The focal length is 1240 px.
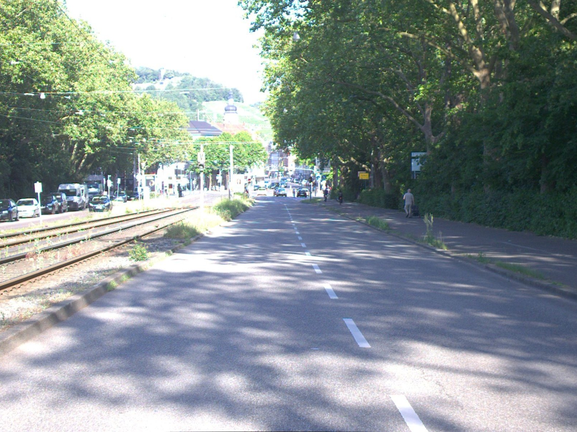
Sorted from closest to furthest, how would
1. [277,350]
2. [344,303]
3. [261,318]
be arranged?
[277,350] → [261,318] → [344,303]

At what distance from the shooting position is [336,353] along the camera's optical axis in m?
12.3

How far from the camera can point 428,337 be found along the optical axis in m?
13.9

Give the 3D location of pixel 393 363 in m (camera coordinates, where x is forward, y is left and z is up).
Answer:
(11.55, -0.98, -1.37)

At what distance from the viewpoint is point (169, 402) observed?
927cm

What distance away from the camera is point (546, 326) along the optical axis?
50.4ft

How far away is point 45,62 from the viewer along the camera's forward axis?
78167 mm

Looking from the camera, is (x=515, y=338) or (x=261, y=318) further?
(x=261, y=318)

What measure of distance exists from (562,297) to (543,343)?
638 centimetres

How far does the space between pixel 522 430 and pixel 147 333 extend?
6.25m

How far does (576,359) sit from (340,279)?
11.3m

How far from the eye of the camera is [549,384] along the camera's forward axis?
10.5 metres

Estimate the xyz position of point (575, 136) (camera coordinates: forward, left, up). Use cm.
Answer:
(3991, -924, 254)

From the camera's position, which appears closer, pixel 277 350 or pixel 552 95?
pixel 277 350

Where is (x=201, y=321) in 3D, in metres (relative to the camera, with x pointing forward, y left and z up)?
(15.16, 1.07, -1.29)

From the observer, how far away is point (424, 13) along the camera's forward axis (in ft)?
179

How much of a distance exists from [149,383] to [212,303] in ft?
24.6

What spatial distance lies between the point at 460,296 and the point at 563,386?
9454 mm

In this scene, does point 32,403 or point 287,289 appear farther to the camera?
point 287,289

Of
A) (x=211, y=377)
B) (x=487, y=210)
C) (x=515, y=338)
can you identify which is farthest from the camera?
(x=487, y=210)

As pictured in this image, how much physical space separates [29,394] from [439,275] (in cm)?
1619

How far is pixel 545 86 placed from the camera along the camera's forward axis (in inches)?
1367

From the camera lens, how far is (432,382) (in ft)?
34.4
